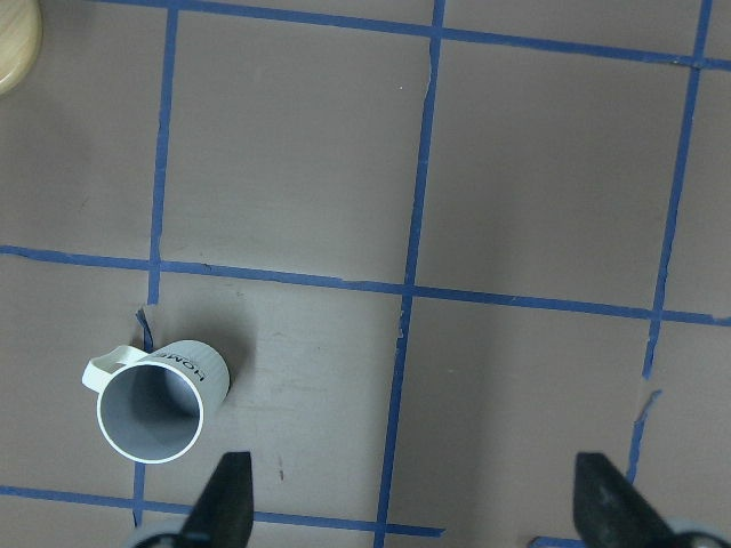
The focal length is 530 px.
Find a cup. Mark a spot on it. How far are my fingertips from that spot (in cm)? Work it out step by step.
Where the fingertips would meet: pixel (409, 466), depth ≈ 16.0 cm
Cup: pixel (155, 399), depth ≈ 49.9 cm
Forward = object depth - fingertip depth = 49.9 - 16.0 = 33.9 cm
Right of the fingertips ≈ -21.3 cm
Down from the fingertips ≈ 5.8 cm
Distance = √(forward² + right² + down²) = √(33.9² + (-21.3)² + 5.8²) = 40.5 cm
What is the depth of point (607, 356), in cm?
51.2
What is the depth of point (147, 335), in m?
0.506
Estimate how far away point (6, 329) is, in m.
0.503
